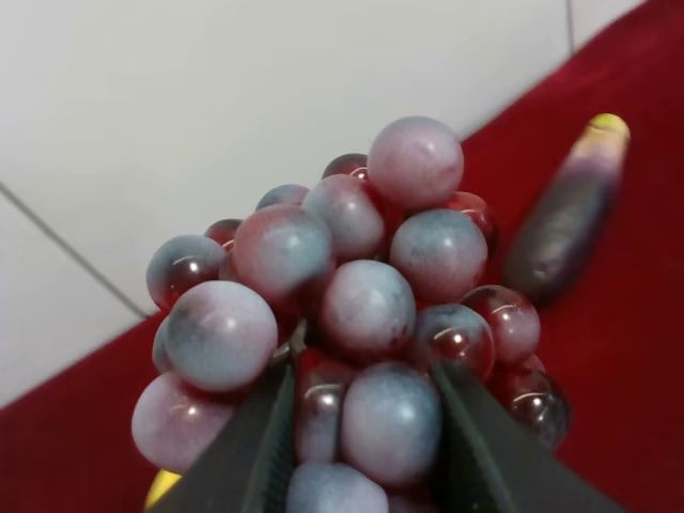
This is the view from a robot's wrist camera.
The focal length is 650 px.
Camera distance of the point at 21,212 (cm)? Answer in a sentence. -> Measured from the camera, the point at 21,212 is 40.5 centimetres away.
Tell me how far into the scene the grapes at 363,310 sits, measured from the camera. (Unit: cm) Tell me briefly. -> The scene depth at the grapes at 363,310 is 10.7 centimetres.
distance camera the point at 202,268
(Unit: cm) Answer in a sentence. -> The estimated depth of the point at 202,268 from the camera is 12.3 centimetres.
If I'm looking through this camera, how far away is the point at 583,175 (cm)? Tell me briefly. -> The point at 583,175 is at a depth of 39.4 centimetres.
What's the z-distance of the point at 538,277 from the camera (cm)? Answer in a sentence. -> The estimated depth of the point at 538,277 from the camera is 36.9 centimetres.
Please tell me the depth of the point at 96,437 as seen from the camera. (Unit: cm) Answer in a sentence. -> The camera sees the point at 96,437 at a depth of 44.3 centimetres.
